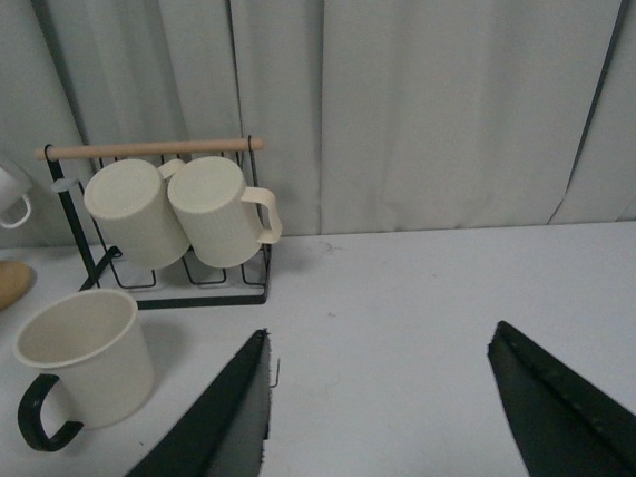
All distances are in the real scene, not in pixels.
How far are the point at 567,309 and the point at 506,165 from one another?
0.196 meters

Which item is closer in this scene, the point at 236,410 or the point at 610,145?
the point at 236,410

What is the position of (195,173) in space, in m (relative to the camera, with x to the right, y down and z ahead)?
(-0.122, -0.065, 0.441)

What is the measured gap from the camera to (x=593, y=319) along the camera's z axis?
47.9 cm

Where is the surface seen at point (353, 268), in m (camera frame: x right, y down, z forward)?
(0.046, 0.038, 0.579)

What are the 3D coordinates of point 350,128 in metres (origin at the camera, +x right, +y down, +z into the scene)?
(0.039, -0.132, 0.530)

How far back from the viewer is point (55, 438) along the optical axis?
0.349 metres

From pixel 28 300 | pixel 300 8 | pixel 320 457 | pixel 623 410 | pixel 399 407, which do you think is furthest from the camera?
pixel 28 300

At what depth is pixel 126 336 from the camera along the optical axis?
0.362 metres

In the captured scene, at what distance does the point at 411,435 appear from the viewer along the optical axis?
369mm

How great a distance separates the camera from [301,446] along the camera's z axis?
36.5 centimetres

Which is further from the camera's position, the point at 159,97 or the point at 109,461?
the point at 159,97

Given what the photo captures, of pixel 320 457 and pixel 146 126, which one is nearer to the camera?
pixel 320 457

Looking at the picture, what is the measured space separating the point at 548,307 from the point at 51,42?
2.080ft

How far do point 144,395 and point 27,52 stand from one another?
0.384 m

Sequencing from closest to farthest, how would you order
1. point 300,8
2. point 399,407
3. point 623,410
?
point 623,410
point 399,407
point 300,8

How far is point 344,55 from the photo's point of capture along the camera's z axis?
1.567 ft

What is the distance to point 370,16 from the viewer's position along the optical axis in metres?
0.456

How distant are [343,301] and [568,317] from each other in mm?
251

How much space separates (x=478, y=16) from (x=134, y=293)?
1.664ft

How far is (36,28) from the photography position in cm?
47.0

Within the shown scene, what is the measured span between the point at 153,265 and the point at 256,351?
1.410 feet

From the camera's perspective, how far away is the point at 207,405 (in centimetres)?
7.5
